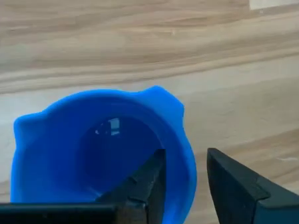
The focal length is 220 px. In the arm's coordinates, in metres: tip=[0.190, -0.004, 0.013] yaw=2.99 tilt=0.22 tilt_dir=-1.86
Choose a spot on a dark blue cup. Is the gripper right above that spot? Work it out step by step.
Dark blue cup: pixel (101, 153)
Where the gripper would land: (189, 156)
Gap right in the picture ≈ -0.048 m
Gap up in the picture ≈ -0.002 m
Picture right, in the arm's axes = (cos(yaw), sin(yaw)) = (cos(2.99), sin(2.99)) = (-0.989, 0.151)
Picture up, in the arm's axes = (-sin(yaw), cos(yaw)) = (-0.151, -0.989)
Move = gap right * picture right + gap up * picture up = -0.048 * (-0.989, 0.151) + (-0.002) * (-0.151, -0.989) = (0.048, -0.005) m
Goal = tip + move = (0.190, -0.004) + (0.048, -0.005) = (0.238, -0.009) m
Length of the move = sqrt(0.048^2 + (-0.005)^2) = 0.048 m
Lined up (within 0.02 m)? 0.048 >= 0.02, so no
